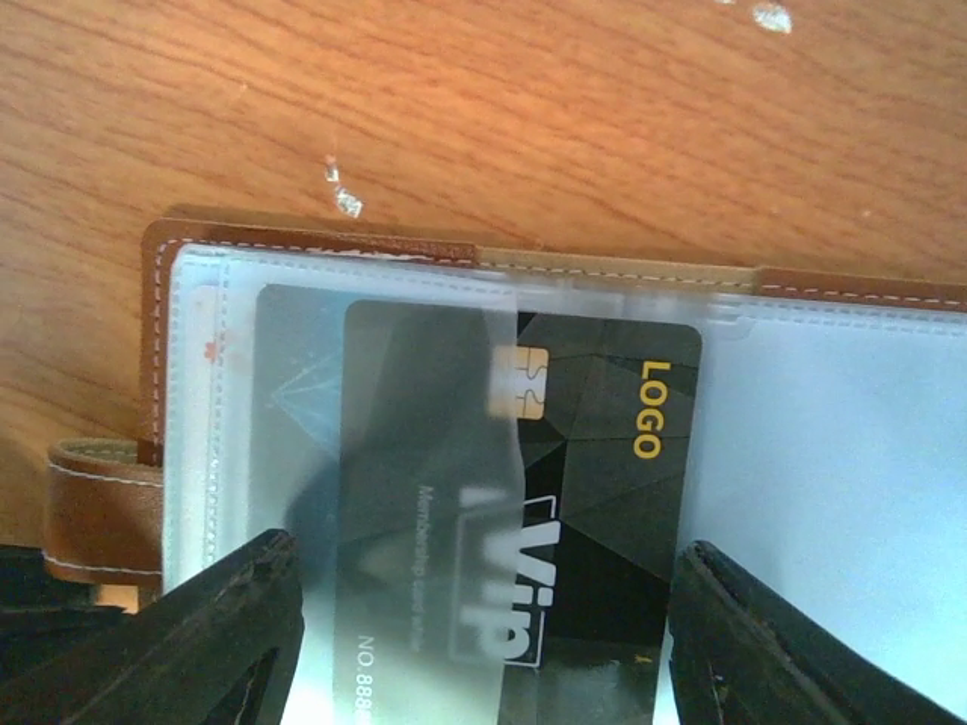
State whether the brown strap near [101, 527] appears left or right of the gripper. Left.
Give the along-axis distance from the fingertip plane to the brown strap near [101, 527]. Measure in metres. 0.005 metres.
